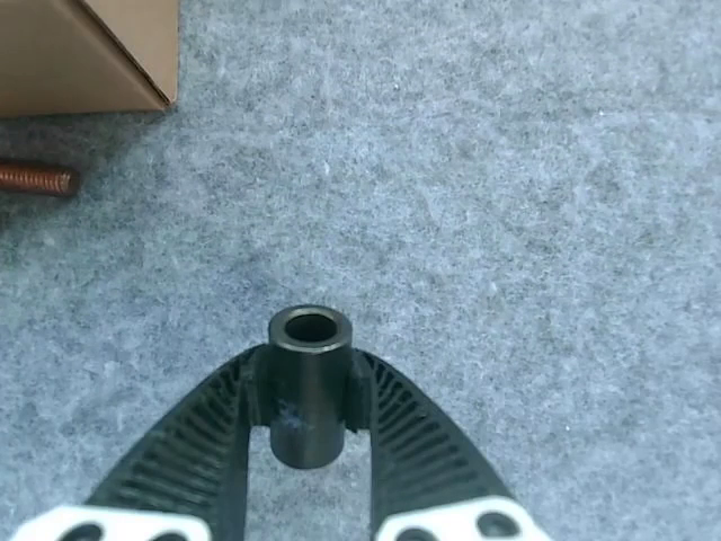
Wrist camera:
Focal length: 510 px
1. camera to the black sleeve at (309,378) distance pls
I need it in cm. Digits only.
10.9
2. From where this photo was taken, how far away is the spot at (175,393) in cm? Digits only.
14.3
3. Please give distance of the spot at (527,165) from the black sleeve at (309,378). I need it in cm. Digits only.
8.5
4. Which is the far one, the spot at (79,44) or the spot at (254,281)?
spot at (254,281)
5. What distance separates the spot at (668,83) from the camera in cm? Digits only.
14.7
